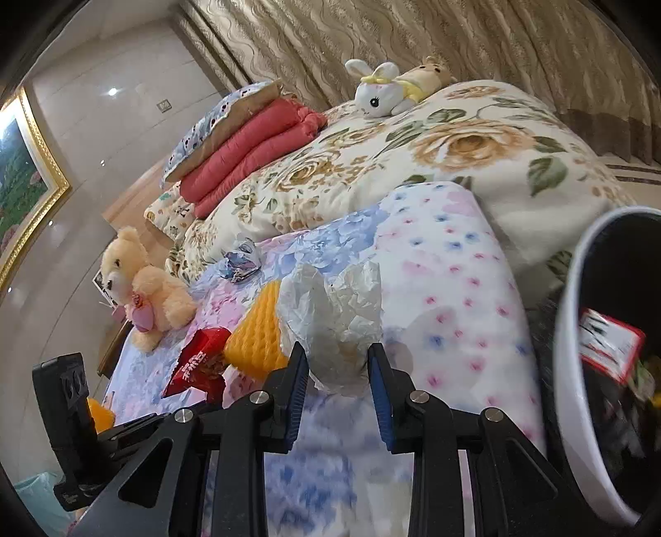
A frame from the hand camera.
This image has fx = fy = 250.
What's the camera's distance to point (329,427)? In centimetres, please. Approx. 14.8 cm.
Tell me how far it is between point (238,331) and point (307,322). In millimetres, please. Approx. 105 mm.
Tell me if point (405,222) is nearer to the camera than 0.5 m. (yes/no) Yes.
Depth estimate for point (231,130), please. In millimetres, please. Approx. 700 mm.
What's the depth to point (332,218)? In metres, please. Approx. 0.412 m.
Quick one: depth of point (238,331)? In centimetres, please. Approx. 18.3 cm.
